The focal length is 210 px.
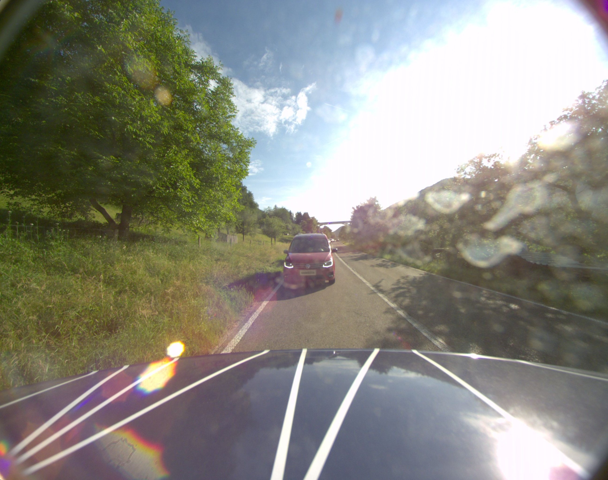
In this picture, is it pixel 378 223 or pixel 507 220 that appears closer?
pixel 507 220

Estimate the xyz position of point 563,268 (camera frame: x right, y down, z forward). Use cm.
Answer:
(893, 89, 738)

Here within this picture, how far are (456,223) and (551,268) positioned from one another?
11.4 feet

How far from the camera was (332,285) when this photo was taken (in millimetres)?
7098

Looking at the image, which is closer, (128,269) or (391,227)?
(128,269)

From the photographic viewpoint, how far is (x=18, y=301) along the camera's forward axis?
373 centimetres

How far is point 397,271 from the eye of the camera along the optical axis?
1031cm

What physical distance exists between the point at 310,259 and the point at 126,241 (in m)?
8.36

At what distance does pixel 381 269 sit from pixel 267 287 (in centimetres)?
636

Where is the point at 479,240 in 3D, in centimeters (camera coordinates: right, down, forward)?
(788, -8, 963)

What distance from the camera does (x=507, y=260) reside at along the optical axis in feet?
28.9

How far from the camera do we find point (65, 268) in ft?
17.5

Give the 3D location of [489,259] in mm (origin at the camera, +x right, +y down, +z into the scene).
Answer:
(8221, 744, 9539)

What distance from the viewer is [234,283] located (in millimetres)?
7884

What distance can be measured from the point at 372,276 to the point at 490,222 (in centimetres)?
543

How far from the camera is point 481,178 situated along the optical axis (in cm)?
1078

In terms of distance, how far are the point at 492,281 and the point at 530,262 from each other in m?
2.65

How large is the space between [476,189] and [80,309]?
1372 centimetres

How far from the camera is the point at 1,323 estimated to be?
3.12 m

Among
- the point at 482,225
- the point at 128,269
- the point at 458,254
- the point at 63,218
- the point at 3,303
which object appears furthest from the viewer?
the point at 63,218

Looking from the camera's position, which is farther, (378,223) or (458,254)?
(378,223)

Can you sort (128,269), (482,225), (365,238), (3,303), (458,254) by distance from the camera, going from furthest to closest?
1. (365,238)
2. (458,254)
3. (482,225)
4. (128,269)
5. (3,303)

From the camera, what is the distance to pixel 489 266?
9564 mm
